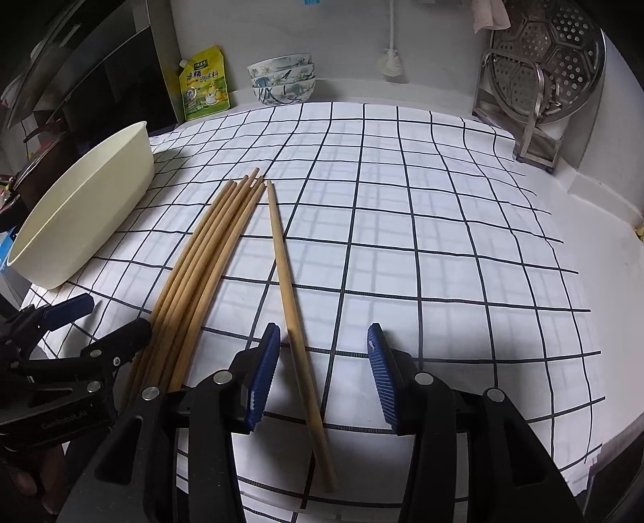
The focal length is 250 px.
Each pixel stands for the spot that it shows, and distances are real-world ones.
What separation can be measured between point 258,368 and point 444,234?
0.16m

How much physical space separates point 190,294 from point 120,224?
165 mm

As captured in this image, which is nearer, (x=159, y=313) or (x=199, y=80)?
(x=159, y=313)

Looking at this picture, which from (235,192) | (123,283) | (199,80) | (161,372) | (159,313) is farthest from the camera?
(199,80)

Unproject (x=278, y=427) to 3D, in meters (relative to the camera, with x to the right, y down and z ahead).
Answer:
(-0.022, 0.075, 0.103)

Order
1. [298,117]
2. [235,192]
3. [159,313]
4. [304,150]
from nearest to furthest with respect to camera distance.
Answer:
[159,313] → [235,192] → [304,150] → [298,117]

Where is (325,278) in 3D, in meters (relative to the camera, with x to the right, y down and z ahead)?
(0.002, 0.002, 0.155)

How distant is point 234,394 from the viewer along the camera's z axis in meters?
0.07

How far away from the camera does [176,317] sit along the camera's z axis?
0.444ft

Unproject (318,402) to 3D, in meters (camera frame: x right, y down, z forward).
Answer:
(-0.003, 0.063, 0.110)

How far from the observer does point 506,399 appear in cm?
5.7

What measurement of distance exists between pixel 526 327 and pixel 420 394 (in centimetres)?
11.4

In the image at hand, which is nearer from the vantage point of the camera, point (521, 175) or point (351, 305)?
point (351, 305)

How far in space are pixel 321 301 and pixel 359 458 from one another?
9.0 centimetres

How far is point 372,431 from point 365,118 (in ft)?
1.15

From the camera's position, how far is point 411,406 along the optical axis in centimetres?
6.7

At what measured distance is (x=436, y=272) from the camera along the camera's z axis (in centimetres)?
15.1

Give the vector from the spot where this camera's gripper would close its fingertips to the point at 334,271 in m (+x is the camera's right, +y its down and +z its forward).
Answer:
(0.006, -0.038, 0.028)

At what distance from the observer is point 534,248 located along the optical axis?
0.509ft

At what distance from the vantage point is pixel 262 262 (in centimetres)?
16.6

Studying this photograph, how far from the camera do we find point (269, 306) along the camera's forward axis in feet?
0.48

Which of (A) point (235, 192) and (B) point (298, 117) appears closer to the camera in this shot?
(A) point (235, 192)

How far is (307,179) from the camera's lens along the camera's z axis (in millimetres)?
222

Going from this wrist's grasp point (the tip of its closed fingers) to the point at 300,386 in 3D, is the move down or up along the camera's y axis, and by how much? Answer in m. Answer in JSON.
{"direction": "down", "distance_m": 0.019}

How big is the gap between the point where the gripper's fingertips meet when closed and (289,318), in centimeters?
2.4

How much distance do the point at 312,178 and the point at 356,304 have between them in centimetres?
13.8

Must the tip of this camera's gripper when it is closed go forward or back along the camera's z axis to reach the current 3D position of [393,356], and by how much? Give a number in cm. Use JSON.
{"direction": "back", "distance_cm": 3.7}
